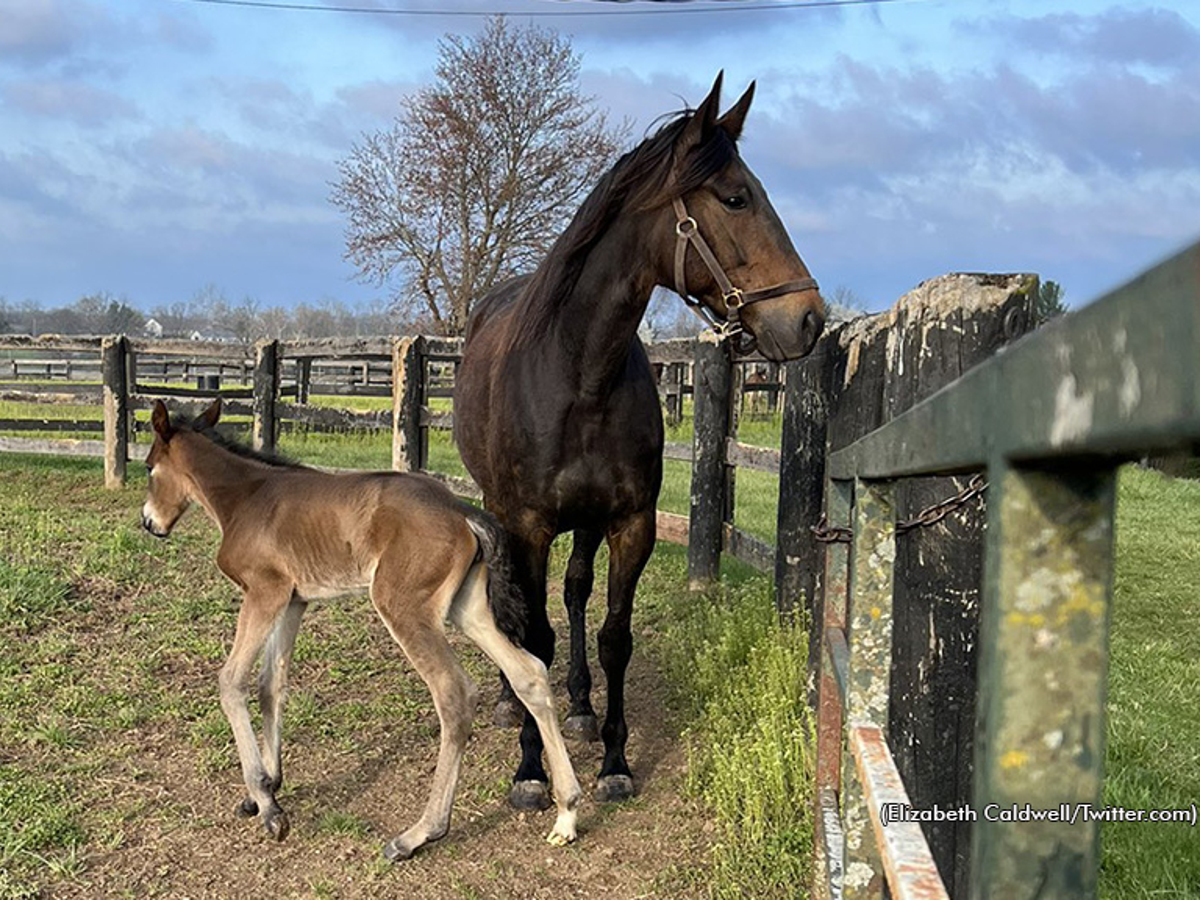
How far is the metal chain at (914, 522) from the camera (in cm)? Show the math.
Edge pixels: (812, 532), (985, 490)
Actual size: about 32.9 cm
Size in the image = sqrt((985 - 812)^2 + (532 - 490)^2) = 178 px
Focal length: about 1020 px
Depth = focal length * actual size / size in the image = 1020 * 32.9 / 178 = 188.5 cm
